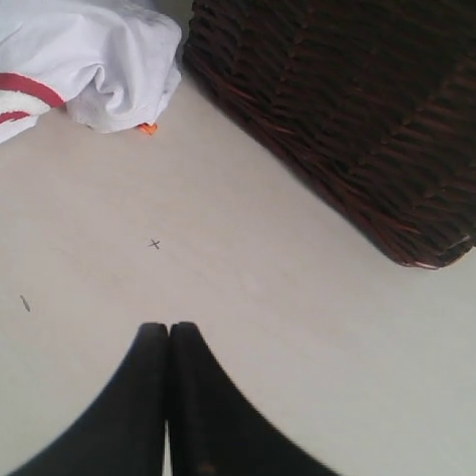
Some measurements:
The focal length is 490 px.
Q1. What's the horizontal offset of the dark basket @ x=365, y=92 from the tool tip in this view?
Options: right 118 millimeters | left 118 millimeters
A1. right 118 millimeters

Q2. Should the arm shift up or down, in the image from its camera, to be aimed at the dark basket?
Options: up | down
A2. up

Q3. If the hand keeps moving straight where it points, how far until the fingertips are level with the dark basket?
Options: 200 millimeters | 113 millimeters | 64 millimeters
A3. 200 millimeters

